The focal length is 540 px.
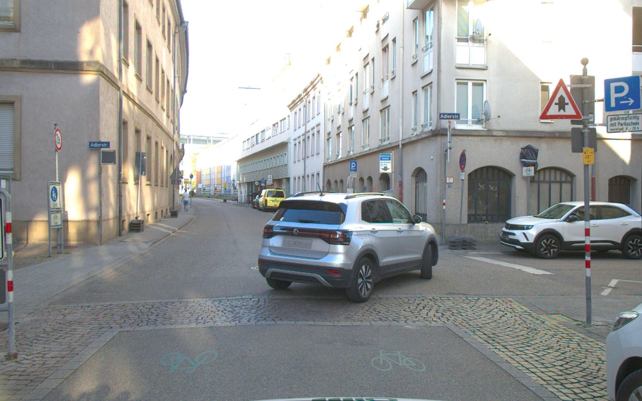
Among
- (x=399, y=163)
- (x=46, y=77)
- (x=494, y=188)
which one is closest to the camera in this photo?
(x=46, y=77)

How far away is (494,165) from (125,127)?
1359 centimetres

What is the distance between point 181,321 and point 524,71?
15348mm

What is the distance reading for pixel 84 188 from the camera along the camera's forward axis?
16357 millimetres

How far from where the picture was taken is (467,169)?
18074mm

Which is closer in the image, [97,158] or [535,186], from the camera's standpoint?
[97,158]

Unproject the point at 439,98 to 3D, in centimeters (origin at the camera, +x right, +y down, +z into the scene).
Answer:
(376, -312, 1789)

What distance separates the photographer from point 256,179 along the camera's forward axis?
71878 millimetres

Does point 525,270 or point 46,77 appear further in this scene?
point 46,77

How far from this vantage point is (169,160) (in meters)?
34.9

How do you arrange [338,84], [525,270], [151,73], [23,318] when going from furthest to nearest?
1. [338,84]
2. [151,73]
3. [525,270]
4. [23,318]

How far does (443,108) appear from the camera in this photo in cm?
1797

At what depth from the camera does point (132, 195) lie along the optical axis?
70.5 feet

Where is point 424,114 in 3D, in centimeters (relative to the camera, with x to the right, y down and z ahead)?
(354, -286, 1957)

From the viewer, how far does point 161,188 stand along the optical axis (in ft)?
101

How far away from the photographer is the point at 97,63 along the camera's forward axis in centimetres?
1637

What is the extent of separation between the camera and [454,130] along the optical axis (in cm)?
1787

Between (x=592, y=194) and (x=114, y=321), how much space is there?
16774 mm

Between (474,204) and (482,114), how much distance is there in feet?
17.6

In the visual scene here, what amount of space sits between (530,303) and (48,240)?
13841mm

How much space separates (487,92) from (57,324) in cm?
1518

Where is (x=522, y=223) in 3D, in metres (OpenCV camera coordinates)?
(5.59, 0.72, 15.40)

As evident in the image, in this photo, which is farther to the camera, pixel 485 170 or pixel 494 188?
pixel 485 170
